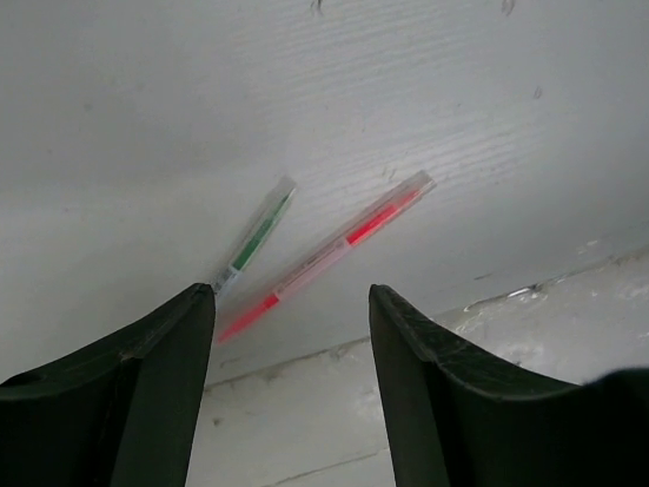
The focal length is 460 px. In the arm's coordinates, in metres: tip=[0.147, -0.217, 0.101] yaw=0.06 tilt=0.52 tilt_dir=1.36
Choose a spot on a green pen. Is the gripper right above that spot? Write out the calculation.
Green pen: at (277, 201)
Going straight down, the gripper lands at: (269, 206)
Error right in the image ≈ 0.004 m
Error up in the image ≈ 0.003 m
Image right, in the arm's axes = (cos(yaw), sin(yaw)) = (cos(0.06), sin(0.06)) = (0.998, 0.060)
Image up, in the arm's axes = (-sin(yaw), cos(yaw)) = (-0.060, 0.998)
Move = error right × image right + error up × image up = 0.004 × (0.998, 0.060) + 0.003 × (-0.060, 0.998) = (0.004, 0.003) m
Goal = tip + move = (0.147, -0.217) + (0.004, 0.003) = (0.151, -0.214) m
Length of the move = √(0.004² + 0.003²) = 0.005 m
Lined up (within 0.02 m)? 0.005 < 0.02, so yes
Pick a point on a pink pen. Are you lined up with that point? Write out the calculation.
Pink pen: at (405, 195)
Going straight down, the gripper lands at: (269, 206)
Error right in the image ≈ 0.071 m
Error up in the image ≈ 0.003 m
Image right, in the arm's axes = (cos(yaw), sin(yaw)) = (cos(0.06), sin(0.06)) = (0.998, 0.060)
Image up, in the arm's axes = (-sin(yaw), cos(yaw)) = (-0.060, 0.998)
Move = error right × image right + error up × image up = 0.071 × (0.998, 0.060) + 0.003 × (-0.060, 0.998) = (0.071, 0.007) m
Goal = tip + move = (0.147, -0.217) + (0.071, 0.007) = (0.218, -0.210) m
Length of the move = √(0.071² + 0.007²) = 0.071 m
Lined up (within 0.02 m)? 0.071 ≥ 0.02, so no
